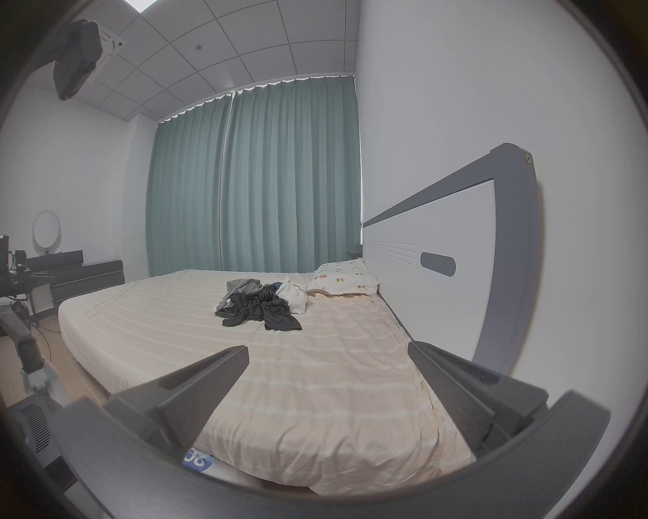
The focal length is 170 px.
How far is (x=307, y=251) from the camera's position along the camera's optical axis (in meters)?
1.97

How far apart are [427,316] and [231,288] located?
0.83 m

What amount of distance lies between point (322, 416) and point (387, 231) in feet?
2.42

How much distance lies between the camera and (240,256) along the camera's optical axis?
80.23 inches

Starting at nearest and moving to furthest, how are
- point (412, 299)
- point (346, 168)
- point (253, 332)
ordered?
point (412, 299)
point (253, 332)
point (346, 168)

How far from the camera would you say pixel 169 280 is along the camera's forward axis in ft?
4.00

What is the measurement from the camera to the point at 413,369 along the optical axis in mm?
369

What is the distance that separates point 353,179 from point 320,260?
99.1 cm

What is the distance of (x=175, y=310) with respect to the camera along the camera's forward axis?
685 millimetres

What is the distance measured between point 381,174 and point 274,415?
1.11 meters

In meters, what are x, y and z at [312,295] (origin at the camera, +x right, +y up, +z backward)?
(-0.060, -0.200, -0.964)

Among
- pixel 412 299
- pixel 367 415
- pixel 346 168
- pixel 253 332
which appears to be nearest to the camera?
pixel 367 415

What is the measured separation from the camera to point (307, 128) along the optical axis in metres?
1.78

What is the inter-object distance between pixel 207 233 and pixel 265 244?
0.85m

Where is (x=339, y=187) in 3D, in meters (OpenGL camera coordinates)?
(0.181, 0.804, -1.872)

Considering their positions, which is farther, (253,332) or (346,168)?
(346,168)

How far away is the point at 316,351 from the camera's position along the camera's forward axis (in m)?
0.48

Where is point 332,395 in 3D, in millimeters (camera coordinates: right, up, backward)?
(19, -286, -314)

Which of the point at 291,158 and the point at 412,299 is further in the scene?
the point at 291,158

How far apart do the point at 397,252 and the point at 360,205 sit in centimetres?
135.3

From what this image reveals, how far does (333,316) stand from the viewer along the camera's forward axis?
71.2 centimetres

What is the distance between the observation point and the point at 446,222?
31.6 cm

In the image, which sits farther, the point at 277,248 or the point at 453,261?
the point at 277,248
